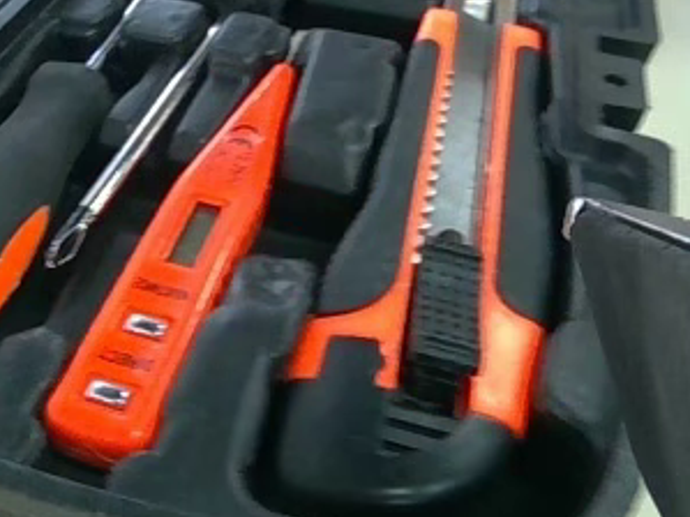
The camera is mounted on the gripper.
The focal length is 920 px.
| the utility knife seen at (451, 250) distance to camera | 165 mm. |
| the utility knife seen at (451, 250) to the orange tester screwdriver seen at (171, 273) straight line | 49 mm. |
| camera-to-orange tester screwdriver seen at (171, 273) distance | 155 mm. |
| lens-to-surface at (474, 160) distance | 185 mm. |
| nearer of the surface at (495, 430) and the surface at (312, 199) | The surface at (495, 430). |
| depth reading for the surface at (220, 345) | 144 mm. |
